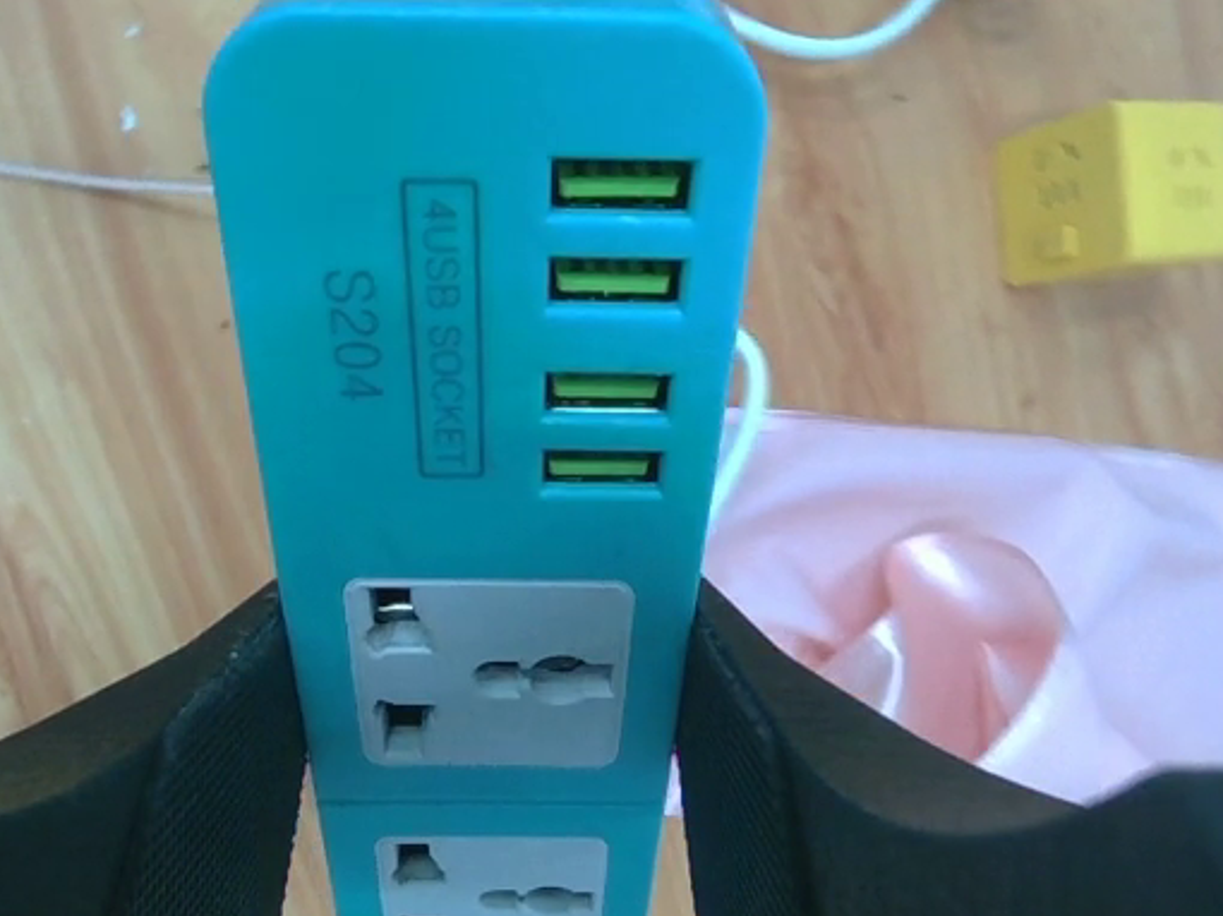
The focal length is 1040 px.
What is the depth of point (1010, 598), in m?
0.359
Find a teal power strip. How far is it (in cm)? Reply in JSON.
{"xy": [485, 101], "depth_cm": 8.5}
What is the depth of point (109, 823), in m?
0.074
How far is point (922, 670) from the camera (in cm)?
35.2
